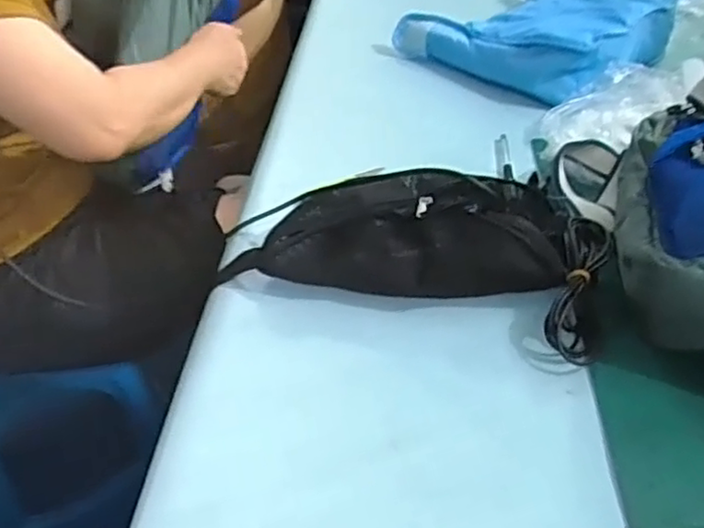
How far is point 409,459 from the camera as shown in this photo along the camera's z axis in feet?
1.580

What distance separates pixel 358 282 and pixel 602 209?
0.281 metres

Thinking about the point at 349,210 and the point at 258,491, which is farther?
the point at 349,210

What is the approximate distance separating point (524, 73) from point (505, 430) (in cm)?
57.3

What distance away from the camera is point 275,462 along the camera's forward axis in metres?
0.481

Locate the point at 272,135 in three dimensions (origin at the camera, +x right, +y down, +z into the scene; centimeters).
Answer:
(-9.7, -16.0, 87.7)

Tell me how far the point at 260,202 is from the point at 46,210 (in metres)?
0.286

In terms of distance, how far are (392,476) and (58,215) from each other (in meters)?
0.585

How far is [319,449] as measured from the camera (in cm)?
48.8

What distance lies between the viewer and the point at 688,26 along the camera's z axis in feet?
3.539

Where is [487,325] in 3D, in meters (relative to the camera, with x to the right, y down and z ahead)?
(0.119, 0.054, 0.581)

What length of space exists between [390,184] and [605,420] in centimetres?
31.0

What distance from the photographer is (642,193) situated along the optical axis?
628mm

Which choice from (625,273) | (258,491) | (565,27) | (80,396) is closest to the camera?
(258,491)

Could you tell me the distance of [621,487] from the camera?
1.515 ft

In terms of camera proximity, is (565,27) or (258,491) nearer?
(258,491)

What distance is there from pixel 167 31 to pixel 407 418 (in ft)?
1.923

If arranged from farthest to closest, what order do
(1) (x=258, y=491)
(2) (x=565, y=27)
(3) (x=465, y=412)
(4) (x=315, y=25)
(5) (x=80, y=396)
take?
(4) (x=315, y=25)
(5) (x=80, y=396)
(2) (x=565, y=27)
(3) (x=465, y=412)
(1) (x=258, y=491)

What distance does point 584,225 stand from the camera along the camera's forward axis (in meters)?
0.633

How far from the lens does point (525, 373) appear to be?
1.786 ft

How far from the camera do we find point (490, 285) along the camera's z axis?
597mm

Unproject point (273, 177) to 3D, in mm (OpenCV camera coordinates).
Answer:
(-86, -96, 787)
